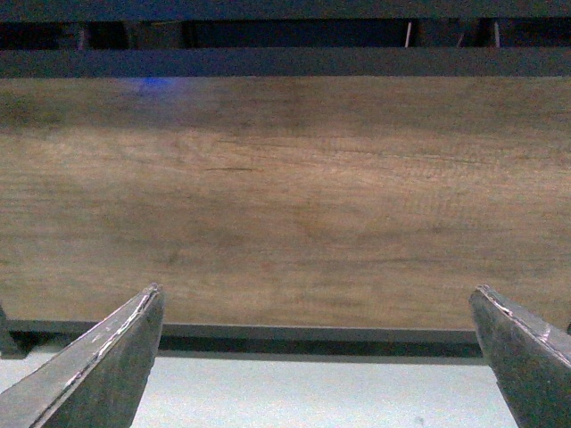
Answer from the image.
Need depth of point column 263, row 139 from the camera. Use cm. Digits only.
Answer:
43.0
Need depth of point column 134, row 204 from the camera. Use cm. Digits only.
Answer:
48.0
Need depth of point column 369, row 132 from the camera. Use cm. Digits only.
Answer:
42.0
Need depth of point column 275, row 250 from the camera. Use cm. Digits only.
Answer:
50.9
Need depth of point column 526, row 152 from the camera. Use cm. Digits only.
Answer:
42.2
